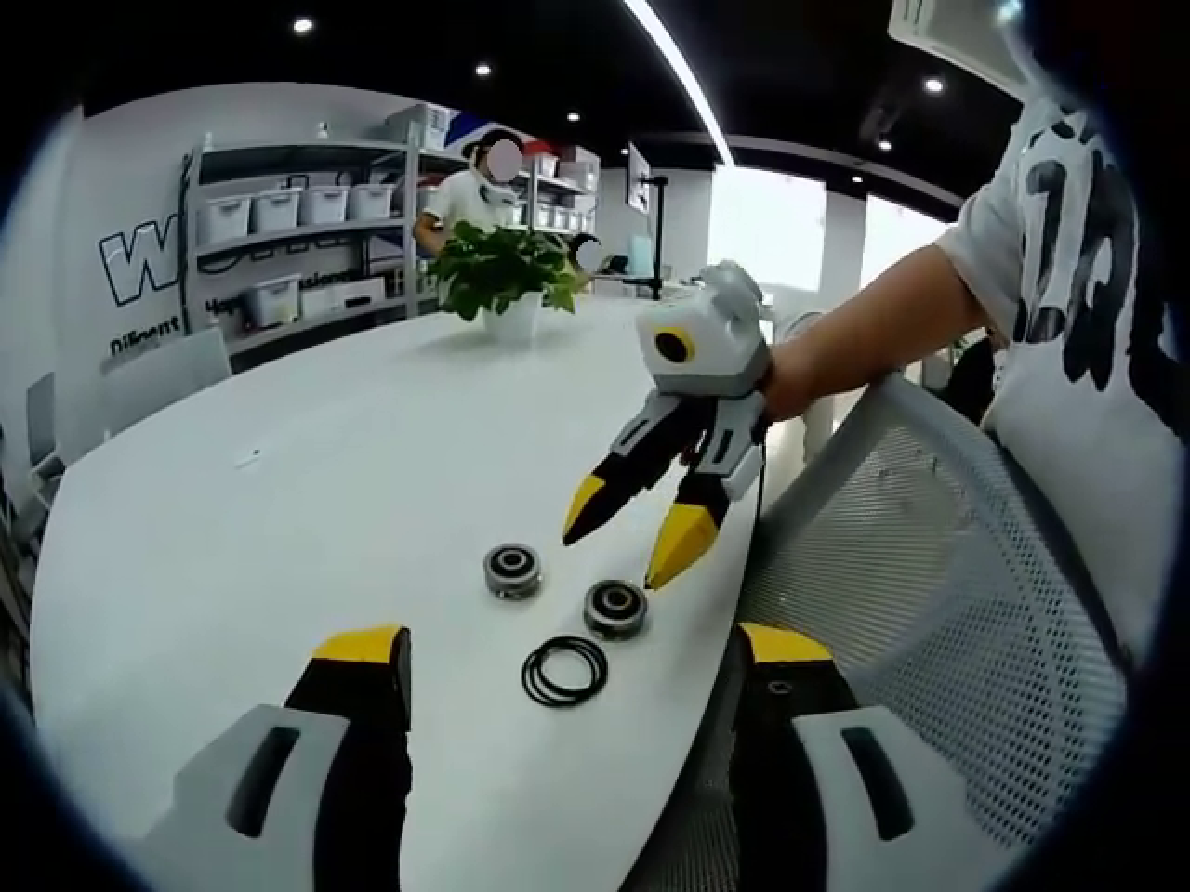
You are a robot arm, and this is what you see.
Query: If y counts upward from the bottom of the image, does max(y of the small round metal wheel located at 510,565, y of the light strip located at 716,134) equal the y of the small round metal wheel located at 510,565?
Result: no
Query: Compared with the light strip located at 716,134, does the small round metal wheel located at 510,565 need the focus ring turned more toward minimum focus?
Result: yes
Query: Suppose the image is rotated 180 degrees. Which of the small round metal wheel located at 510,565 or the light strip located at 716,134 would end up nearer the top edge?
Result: the small round metal wheel
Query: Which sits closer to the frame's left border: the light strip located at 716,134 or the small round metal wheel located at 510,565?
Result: the small round metal wheel
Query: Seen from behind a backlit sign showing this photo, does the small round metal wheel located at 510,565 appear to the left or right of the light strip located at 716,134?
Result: right
